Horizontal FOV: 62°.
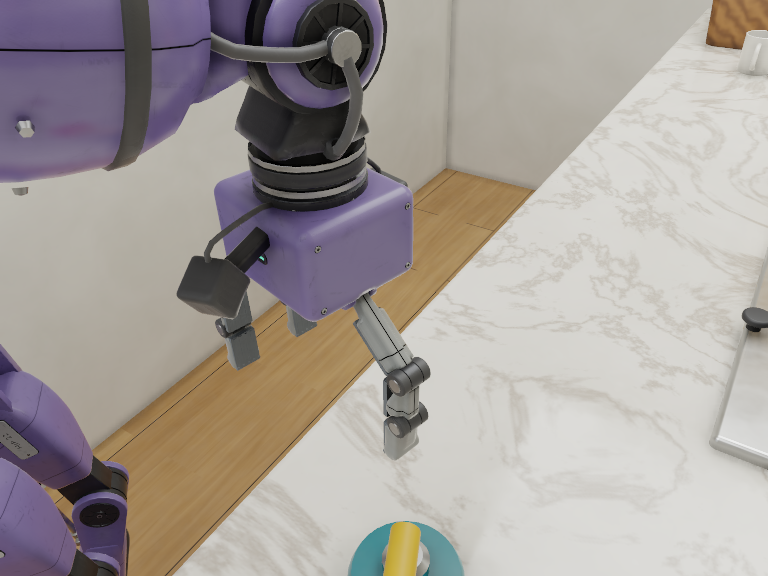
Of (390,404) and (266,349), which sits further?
(266,349)

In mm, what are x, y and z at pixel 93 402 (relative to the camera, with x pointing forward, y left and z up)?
(1854, 838, -330)

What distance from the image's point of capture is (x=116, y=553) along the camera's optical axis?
124.2 centimetres

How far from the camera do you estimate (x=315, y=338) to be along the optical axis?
7.523 feet

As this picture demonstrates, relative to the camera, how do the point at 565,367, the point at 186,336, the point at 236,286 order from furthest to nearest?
the point at 186,336 > the point at 565,367 > the point at 236,286

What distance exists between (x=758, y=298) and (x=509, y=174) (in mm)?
2385

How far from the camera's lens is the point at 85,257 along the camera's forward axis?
5.521 feet

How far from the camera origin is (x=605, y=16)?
258.7cm

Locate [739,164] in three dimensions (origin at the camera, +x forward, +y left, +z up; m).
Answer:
(1.256, -0.694, 0.241)

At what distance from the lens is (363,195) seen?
0.344 meters

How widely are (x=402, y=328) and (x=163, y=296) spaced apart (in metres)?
0.834

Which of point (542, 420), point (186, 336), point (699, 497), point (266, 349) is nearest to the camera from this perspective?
point (699, 497)

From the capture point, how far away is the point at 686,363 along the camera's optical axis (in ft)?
2.645

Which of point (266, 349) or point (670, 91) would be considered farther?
point (266, 349)

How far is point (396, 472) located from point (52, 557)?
1.950ft

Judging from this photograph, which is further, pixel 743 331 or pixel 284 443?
pixel 284 443

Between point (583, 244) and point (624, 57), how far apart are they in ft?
6.338

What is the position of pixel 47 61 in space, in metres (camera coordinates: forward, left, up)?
(0.202, 0.106, 0.071)

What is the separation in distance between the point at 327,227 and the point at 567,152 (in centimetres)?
285.4

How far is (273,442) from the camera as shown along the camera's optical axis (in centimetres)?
191.2

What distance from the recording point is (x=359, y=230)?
0.333 metres

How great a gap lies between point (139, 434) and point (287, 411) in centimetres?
44.7

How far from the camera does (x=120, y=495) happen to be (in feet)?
3.871
